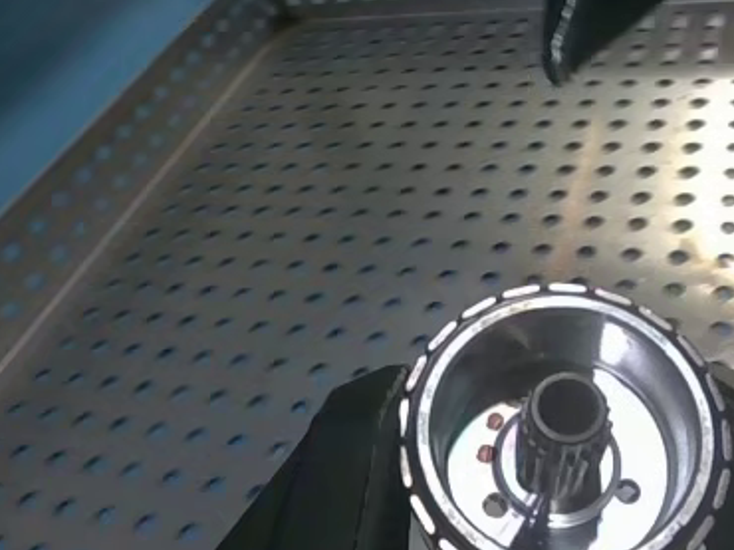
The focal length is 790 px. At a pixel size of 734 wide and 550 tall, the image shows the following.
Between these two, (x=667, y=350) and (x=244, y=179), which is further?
(x=244, y=179)

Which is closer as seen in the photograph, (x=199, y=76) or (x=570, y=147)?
(x=570, y=147)

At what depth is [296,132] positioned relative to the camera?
359 millimetres

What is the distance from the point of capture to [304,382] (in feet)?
0.811

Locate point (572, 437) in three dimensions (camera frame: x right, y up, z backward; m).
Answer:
(0.022, -0.017, -0.079)

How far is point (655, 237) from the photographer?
251 mm

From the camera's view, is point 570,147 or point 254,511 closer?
point 254,511

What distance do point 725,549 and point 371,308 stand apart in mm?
186

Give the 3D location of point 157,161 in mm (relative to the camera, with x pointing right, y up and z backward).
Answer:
(-93, 50, -366)

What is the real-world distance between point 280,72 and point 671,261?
0.237 metres

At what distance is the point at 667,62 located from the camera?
31.9 centimetres

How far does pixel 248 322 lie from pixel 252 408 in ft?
0.128

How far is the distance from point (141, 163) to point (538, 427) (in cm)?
30.9

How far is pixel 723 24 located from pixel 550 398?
0.992 feet

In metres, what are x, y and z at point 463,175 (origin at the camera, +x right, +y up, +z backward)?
(0.038, 0.038, -0.302)

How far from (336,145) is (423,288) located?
0.350 ft

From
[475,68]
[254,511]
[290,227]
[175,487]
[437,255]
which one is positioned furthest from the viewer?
[475,68]

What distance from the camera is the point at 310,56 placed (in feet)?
1.345

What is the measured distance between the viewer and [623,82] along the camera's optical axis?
12.55 inches

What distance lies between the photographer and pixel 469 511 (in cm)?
9.0

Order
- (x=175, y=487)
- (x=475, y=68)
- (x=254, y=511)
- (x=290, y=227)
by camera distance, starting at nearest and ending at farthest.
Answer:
(x=254, y=511) → (x=175, y=487) → (x=290, y=227) → (x=475, y=68)

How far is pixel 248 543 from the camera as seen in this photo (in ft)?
0.231

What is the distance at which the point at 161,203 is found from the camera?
34.8 cm
